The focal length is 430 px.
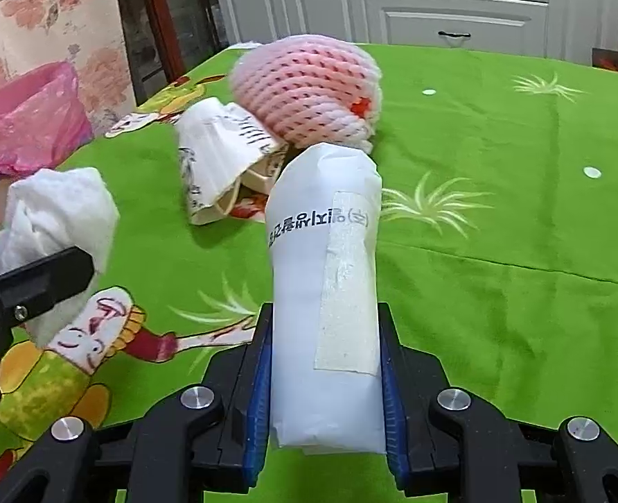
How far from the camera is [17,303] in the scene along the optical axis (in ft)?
0.389

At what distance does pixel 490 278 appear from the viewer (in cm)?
18.9

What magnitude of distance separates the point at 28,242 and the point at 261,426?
114mm

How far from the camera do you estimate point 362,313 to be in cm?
10.3

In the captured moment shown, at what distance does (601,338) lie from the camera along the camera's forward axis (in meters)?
0.152

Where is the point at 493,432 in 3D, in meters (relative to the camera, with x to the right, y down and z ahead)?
(0.032, 0.033, 0.067)

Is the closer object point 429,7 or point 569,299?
point 569,299

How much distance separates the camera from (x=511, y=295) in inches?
7.08

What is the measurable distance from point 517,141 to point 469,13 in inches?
56.47

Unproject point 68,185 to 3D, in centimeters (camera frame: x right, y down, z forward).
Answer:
(-9.4, -2.4, 14.7)

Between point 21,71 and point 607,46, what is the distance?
174.0cm

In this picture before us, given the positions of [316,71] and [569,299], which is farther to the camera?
[316,71]

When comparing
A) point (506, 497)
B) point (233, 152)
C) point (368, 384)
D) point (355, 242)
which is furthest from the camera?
point (233, 152)

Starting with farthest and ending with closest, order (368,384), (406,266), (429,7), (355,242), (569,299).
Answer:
1. (429,7)
2. (406,266)
3. (569,299)
4. (355,242)
5. (368,384)

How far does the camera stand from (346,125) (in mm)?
251

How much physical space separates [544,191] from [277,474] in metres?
0.208

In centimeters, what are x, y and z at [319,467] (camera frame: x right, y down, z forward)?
(0.3, 8.1, 14.6)

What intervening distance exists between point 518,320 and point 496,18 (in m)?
1.570

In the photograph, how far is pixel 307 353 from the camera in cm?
9.7

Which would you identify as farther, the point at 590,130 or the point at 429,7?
the point at 429,7

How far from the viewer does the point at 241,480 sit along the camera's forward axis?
0.219 ft

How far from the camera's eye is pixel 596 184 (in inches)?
8.62

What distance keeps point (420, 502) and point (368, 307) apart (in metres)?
0.082
